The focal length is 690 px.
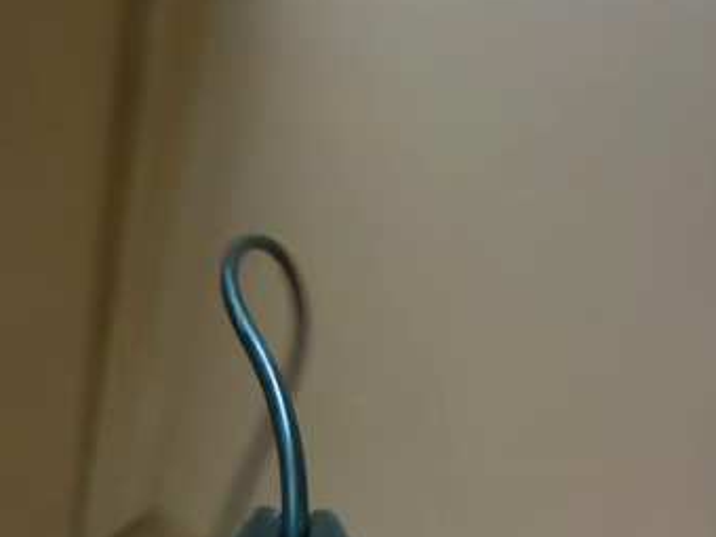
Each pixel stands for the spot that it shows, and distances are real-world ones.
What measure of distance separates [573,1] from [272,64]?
22.4 centimetres

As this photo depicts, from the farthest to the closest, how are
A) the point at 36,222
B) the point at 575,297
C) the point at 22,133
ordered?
the point at 575,297
the point at 36,222
the point at 22,133

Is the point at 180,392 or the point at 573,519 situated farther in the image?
the point at 180,392

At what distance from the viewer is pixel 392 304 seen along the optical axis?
1.801ft

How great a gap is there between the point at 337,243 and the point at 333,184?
4.7 cm

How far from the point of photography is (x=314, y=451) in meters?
0.608

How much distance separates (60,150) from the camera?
0.432m

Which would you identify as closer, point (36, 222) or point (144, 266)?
point (36, 222)

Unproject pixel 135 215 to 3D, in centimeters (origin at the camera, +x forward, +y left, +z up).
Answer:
(51.8, 17.2, 4.1)

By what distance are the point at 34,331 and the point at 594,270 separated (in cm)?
39.1

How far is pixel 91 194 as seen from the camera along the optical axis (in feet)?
1.540

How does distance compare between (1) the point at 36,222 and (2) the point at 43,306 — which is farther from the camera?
(2) the point at 43,306

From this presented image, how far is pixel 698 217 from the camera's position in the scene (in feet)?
1.490

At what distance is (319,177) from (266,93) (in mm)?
80

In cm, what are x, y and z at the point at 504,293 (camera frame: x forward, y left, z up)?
(51.3, -10.6, -1.9)

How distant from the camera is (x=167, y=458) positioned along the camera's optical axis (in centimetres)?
66.6

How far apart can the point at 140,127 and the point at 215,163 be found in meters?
0.086

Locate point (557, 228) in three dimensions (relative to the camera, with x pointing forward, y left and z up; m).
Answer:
(0.489, -0.137, 0.027)

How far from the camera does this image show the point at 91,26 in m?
0.426

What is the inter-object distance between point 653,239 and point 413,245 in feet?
0.542

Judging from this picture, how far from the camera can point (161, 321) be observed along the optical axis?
588mm

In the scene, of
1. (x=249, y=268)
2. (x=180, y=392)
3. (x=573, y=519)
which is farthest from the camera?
(x=180, y=392)

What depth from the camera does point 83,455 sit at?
0.551 metres
